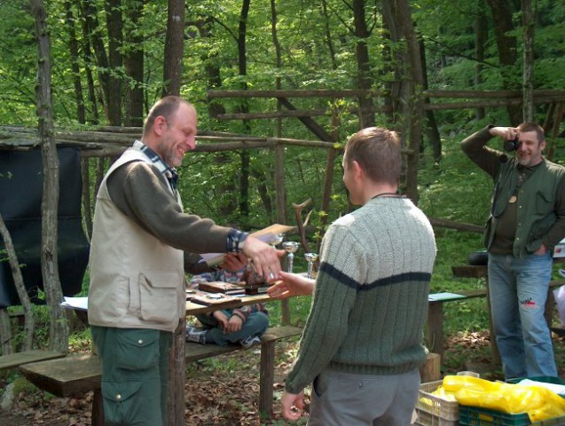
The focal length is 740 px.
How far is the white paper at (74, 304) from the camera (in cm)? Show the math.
Opposite edges: (60, 303), (87, 303)
Real size: about 16.5 cm
Apparent size = 87 - 60 = 27 px
Distance from the camera = focal length * real size / apparent size = 740 * 16.5 / 27 = 452.2 cm
